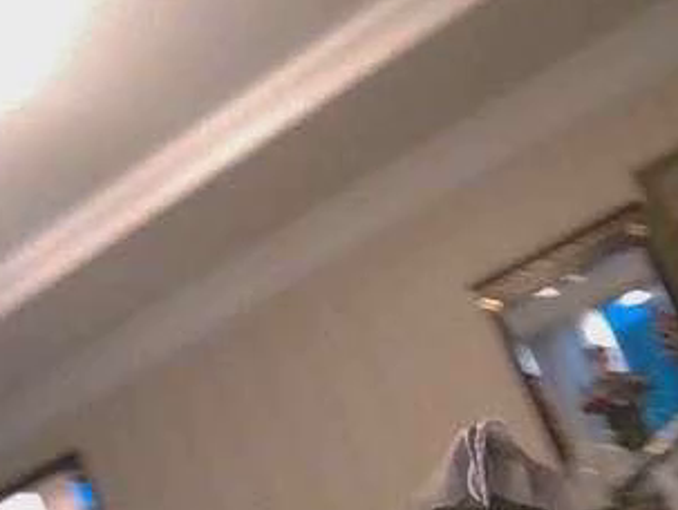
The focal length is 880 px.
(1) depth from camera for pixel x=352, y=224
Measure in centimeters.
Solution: about 357 centimeters
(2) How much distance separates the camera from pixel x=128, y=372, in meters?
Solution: about 4.04 meters
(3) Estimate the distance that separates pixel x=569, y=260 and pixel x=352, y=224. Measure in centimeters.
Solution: about 90 centimeters
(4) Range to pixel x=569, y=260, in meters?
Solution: about 3.16 meters
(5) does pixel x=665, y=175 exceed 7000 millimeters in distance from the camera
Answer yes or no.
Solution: no
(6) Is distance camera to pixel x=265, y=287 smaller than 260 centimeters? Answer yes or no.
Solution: no
